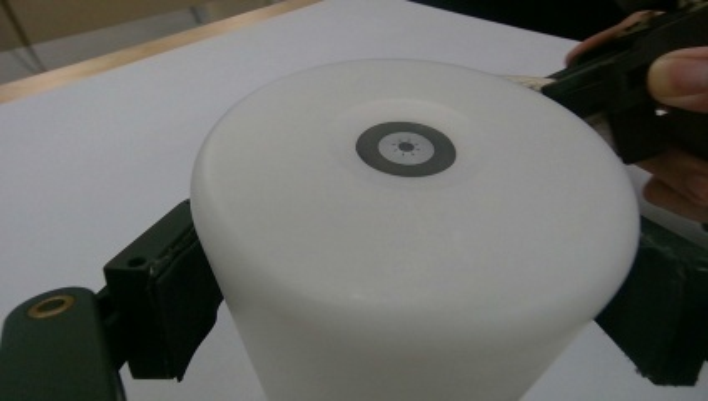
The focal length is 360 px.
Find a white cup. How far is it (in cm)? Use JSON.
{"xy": [409, 251], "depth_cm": 5.0}
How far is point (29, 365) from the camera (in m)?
0.05
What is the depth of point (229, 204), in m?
0.06
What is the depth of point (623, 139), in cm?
16.4
